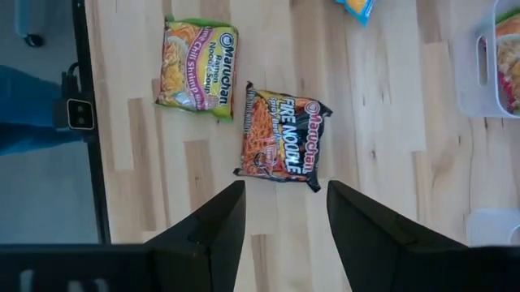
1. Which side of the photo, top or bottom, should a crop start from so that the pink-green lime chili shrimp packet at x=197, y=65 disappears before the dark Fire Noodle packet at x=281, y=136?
top
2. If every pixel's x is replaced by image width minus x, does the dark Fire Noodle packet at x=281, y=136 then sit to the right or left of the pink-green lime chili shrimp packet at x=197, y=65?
left
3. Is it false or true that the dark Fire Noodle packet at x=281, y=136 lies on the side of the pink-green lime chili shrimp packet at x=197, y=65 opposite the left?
true
